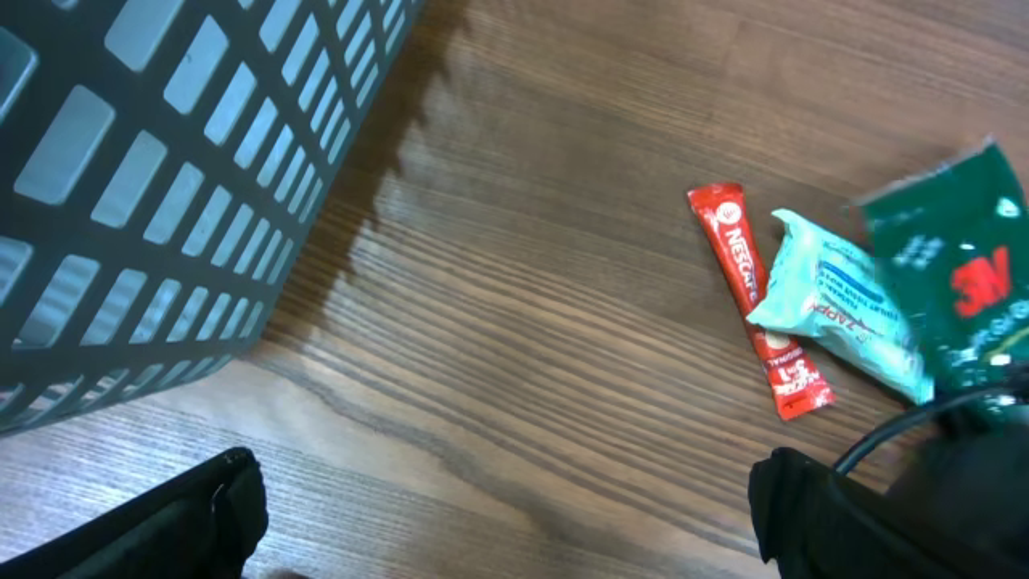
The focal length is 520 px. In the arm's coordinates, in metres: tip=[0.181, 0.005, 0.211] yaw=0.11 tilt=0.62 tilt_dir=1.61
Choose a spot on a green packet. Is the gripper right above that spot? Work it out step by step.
Green packet: at (944, 219)
Going straight down, the gripper lands at: (495, 404)
Error right in the picture: about 0.247 m
Error up in the picture: about 0.107 m
Picture right, in the arm's axes = (cos(yaw), sin(yaw)) = (cos(0.11), sin(0.11)) = (0.994, 0.110)
Picture up, in the arm's axes = (-sin(yaw), cos(yaw)) = (-0.110, 0.994)
Move = error right * picture right + error up * picture up = 0.247 * (0.994, 0.110) + 0.107 * (-0.110, 0.994) = (0.234, 0.134) m
Target = tip + move = (0.181, 0.005) + (0.234, 0.134) = (0.415, 0.139) m
Distance to move = sqrt(0.234^2 + 0.134^2) = 0.270 m
Lined up (within 0.02 m)? 0.270 >= 0.02, so no
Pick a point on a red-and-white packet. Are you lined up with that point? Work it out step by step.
Red-and-white packet: at (801, 391)
Going straight down, the gripper lands at: (495, 404)
Error right in the picture: about 0.189 m
Error up in the picture: about 0.009 m
Picture right, in the arm's axes = (cos(yaw), sin(yaw)) = (cos(0.11), sin(0.11)) = (0.994, 0.110)
Picture up, in the arm's axes = (-sin(yaw), cos(yaw)) = (-0.110, 0.994)
Move = error right * picture right + error up * picture up = 0.189 * (0.994, 0.110) + 0.009 * (-0.110, 0.994) = (0.187, 0.030) m
Target = tip + move = (0.181, 0.005) + (0.187, 0.030) = (0.368, 0.035) m
Distance to move = sqrt(0.187^2 + 0.030^2) = 0.189 m
Lined up (within 0.02 m)? 0.189 >= 0.02, so no
